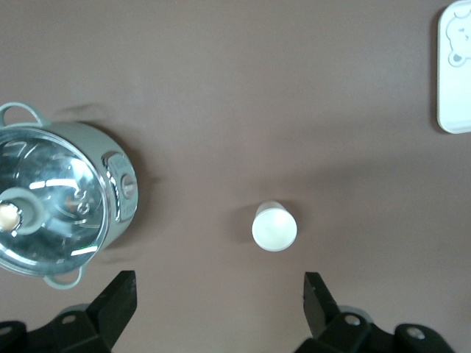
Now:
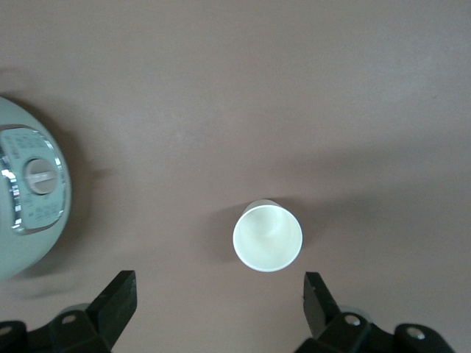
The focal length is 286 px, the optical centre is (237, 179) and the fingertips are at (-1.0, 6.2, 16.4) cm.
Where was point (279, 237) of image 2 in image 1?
[281, 230]
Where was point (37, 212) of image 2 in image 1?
[126, 209]
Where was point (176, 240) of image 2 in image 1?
[208, 226]
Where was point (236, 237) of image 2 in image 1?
[253, 229]
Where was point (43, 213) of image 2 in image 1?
[129, 210]
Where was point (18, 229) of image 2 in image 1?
[118, 221]
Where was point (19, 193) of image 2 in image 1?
[119, 199]
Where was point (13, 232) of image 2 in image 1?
[115, 222]
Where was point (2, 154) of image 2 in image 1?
[110, 175]
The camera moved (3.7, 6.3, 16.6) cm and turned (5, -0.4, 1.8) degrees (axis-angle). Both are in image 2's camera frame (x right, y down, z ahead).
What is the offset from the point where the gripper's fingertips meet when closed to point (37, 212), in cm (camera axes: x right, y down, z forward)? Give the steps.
Match in image 1: (126, 209)
Lens distortion: small
Corrected for the turn = (126, 209) rotated by (-5, 0.4, -1.8) degrees = (128, 238)
Disparity in x = 128 - 37 = 91 px
Pixels from centre = 128 - 237 = -109 px
Depth = (focal length * move right - pixels from centre * move ahead) / disparity = (286 * 3.7 - (-109) * 16.6) / 91 = (1058.2 - (-1809.4)) / 91 = 2867.6 / 91 = 31.5 cm
Right of the camera ≈ -22.4 cm
Down from the camera ≈ 3.6 cm
From the fingertips = (right, down, depth) - fingertips = (-22.4, 3.6, 31.5) - (-1.0, 6.2, 16.4) = (-21.4, -2.6, 15.1) cm
Would closing now pinch that exact spot? no
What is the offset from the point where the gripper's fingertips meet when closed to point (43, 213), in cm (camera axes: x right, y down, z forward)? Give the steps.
Match in image 1: (129, 210)
Lens distortion: small
Corrected for the turn = (129, 210) rotated by (-5, 0.4, -1.8) degrees = (131, 239)
Disparity in x = 131 - 43 = 88 px
Pixels from centre = 131 - 237 = -106 px
Depth = (focal length * move right - pixels from centre * move ahead) / disparity = (286 * 3.7 - (-106) * 16.6) / 88 = (1058.2 - (-1759.6)) / 88 = 2817.8 / 88 = 32.0 cm
Right of the camera ≈ -22.0 cm
Down from the camera ≈ 3.8 cm
From the fingertips = (right, down, depth) - fingertips = (-22.0, 3.8, 32.0) - (-1.0, 6.2, 16.4) = (-21.0, -2.4, 15.6) cm
Would closing now pinch that exact spot? no
